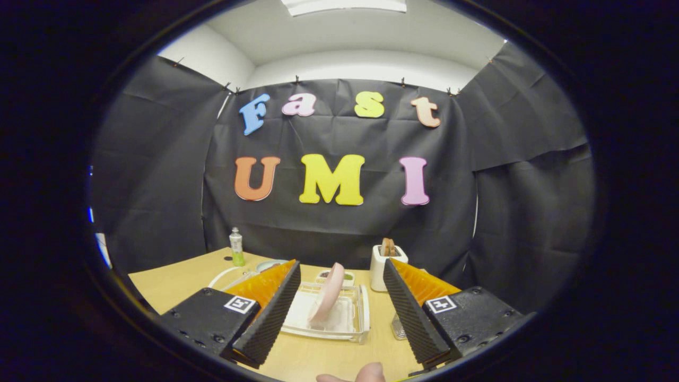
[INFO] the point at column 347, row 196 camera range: 91.6 cm
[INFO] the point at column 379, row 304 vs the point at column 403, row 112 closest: the point at column 379, row 304
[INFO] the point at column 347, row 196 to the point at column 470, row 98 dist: 118.3 cm
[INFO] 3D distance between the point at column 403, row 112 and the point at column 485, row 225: 95.6 cm
